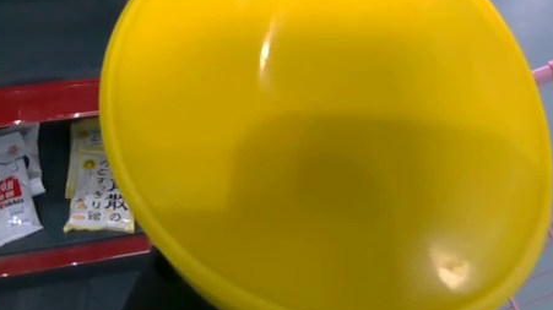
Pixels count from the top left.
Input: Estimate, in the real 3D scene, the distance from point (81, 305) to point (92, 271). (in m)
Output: 0.09 m
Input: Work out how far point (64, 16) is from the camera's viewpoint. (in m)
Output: 0.45 m
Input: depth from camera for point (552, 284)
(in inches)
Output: 54 in
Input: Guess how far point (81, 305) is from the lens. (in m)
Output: 1.03 m
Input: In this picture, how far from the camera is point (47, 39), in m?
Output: 0.42 m
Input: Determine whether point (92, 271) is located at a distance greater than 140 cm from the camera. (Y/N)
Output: N
